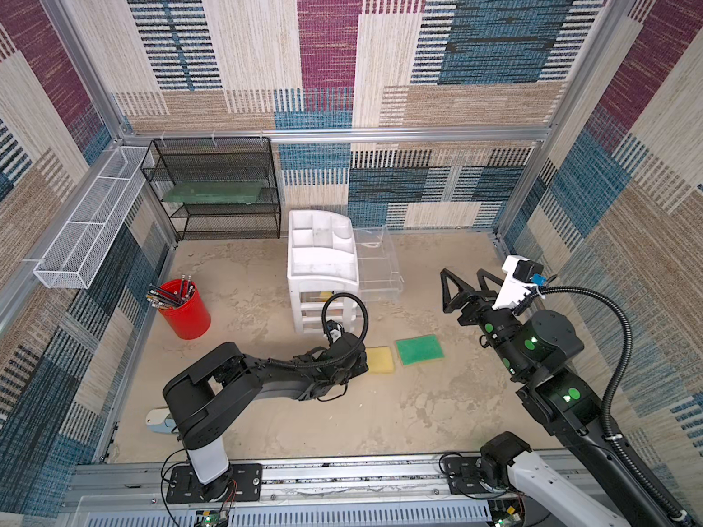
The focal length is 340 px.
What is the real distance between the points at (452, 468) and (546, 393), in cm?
38.5
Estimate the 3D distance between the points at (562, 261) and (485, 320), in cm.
56.7
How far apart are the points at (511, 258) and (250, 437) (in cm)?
68.6
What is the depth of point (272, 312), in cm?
103.7
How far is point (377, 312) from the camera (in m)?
1.024
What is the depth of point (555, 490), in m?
0.571
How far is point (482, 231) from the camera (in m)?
1.260
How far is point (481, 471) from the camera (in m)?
0.737
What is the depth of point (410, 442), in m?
0.801
